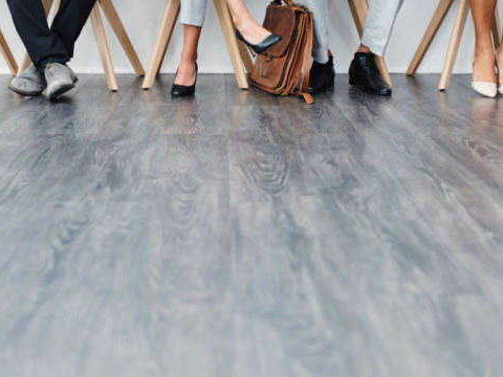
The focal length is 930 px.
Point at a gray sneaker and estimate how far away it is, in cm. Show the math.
Pixel: (59, 80)
Opposite edges: (52, 100), (62, 64)
Apparent size = sqrt((62 - 52)^2 + (100 - 64)^2) = 37 px
Actual size: about 13.0 cm
Depth = focal length * actual size / apparent size = 930 * 13.0 / 37 = 326.8 cm
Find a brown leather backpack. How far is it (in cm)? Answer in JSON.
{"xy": [286, 51], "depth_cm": 336.0}
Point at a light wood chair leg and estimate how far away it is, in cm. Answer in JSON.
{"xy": [163, 34], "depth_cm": 358.1}
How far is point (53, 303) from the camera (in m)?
1.96
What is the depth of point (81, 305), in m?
1.95
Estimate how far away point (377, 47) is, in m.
3.53
